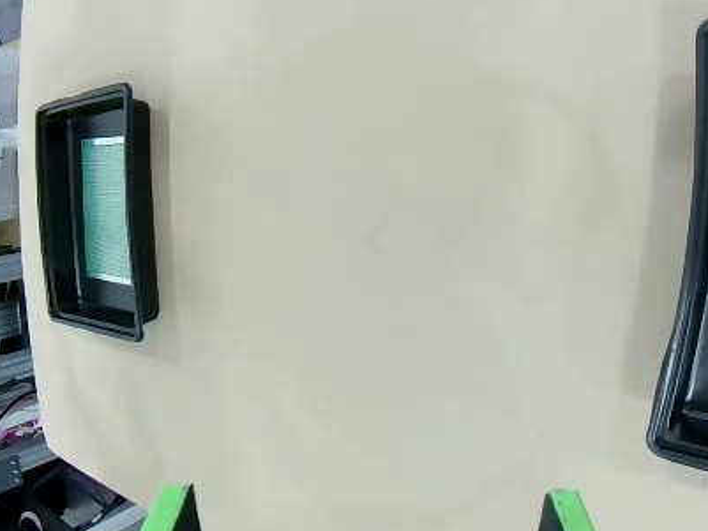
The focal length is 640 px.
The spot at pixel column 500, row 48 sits 11.8 in from the camera.
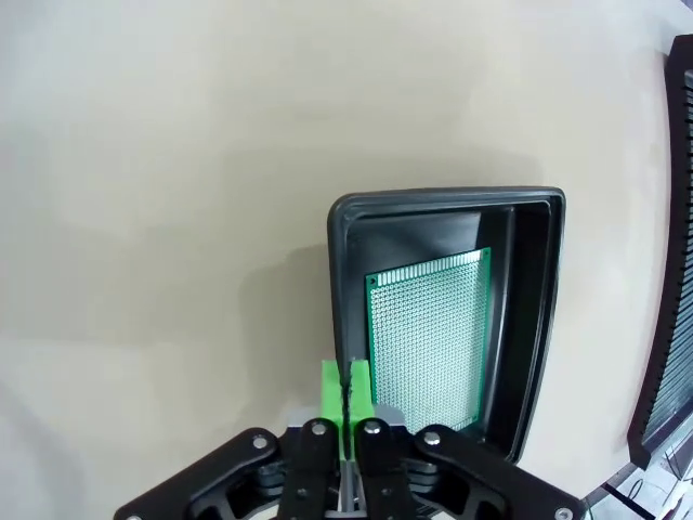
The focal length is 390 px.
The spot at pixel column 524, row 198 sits 6.2 in from the camera.
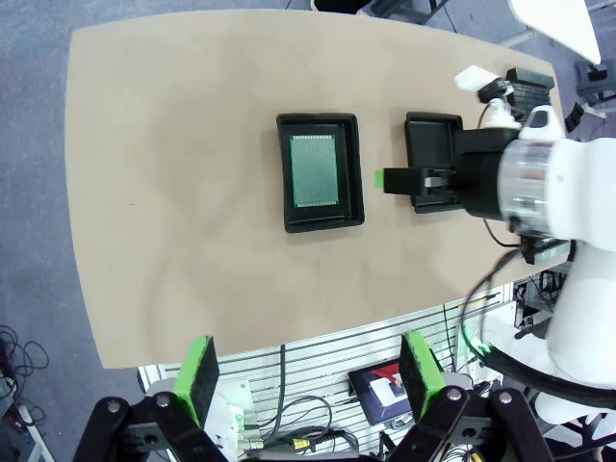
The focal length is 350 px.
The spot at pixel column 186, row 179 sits 20.4 in from the camera.
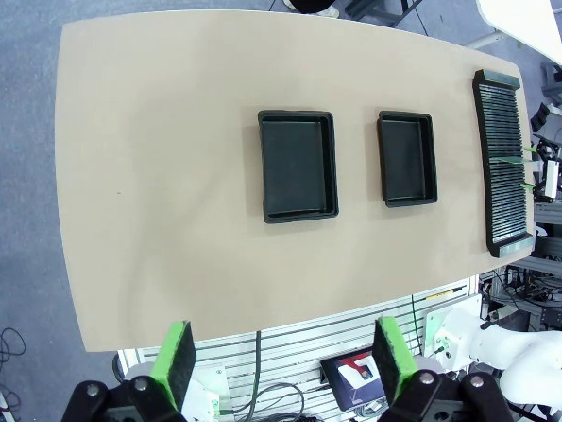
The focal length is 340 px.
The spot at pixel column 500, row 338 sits 28.4 in from the camera.
